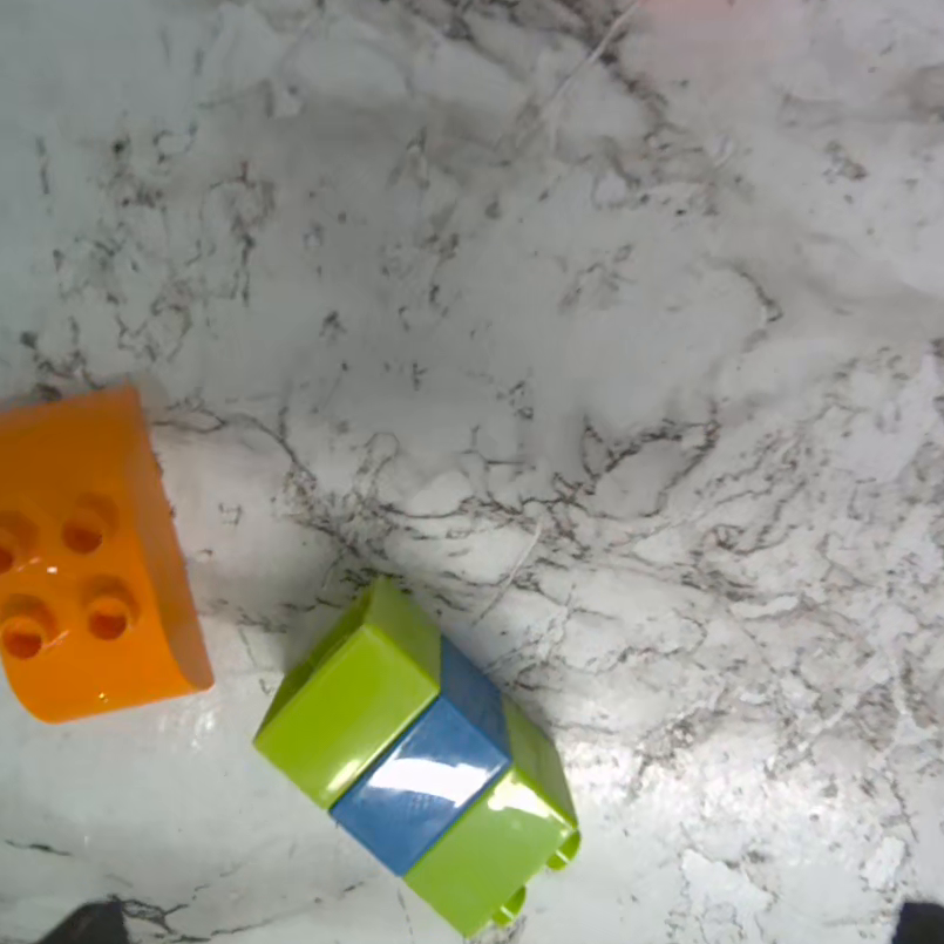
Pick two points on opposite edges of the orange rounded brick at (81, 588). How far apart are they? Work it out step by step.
Actual span: about 5.8 cm
Edges: (35, 405), (113, 711)
Apparent span = sqrt((113 - 35)^2 + (711 - 405)^2) = 316 px
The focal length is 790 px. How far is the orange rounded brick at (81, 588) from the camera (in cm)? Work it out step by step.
Distance = focal length * actual span / apparent span = 790 * 5.8 / 316 = 14.5 cm
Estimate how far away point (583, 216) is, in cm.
16.2
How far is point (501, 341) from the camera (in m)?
0.17
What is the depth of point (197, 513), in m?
0.17
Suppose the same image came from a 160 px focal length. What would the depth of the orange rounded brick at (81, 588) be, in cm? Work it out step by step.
Distance = focal length * actual span / apparent span = 160 * 5.8 / 316 = 2.9 cm
